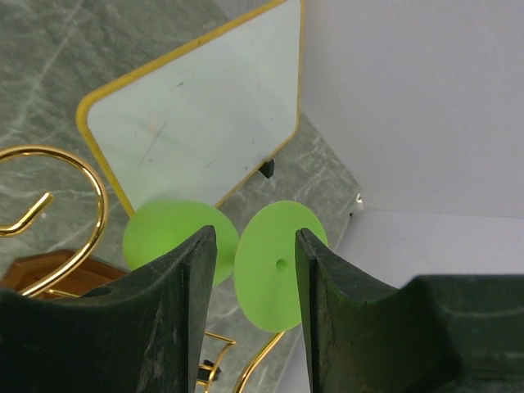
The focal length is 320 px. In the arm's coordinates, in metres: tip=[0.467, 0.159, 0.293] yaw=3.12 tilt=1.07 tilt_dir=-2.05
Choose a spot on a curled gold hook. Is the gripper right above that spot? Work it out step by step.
Curled gold hook: at (68, 268)
Going straight down, the gripper lands at: (141, 216)
Gap right in the picture ≈ -0.073 m
Gap up in the picture ≈ -0.015 m
Picture right, in the arm's axes = (cos(yaw), sin(yaw)) = (cos(3.12), sin(3.12)) = (-1.000, 0.022)
Picture up, in the arm's axes = (-sin(yaw), cos(yaw)) = (-0.022, -1.000)
Move = gap right × picture right + gap up × picture up = -0.073 × (-1.000, 0.022) + (-0.015) × (-0.022, -1.000) = (0.073, 0.013) m
Goal = tip + move = (0.467, 0.159) + (0.073, 0.013) = (0.540, 0.172) m
Length of the move = √(0.073² + 0.013²) = 0.074 m
Lined up (within 0.02 m)? 0.074 ≥ 0.02, so no
